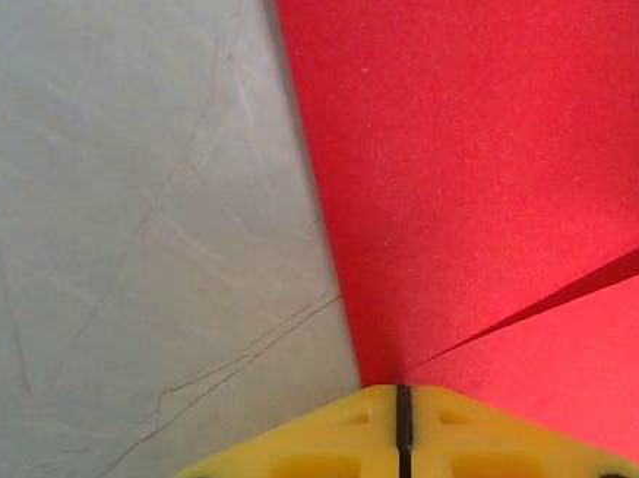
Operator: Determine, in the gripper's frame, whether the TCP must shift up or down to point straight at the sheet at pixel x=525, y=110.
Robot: up
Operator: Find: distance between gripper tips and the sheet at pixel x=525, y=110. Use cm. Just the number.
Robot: 5.3
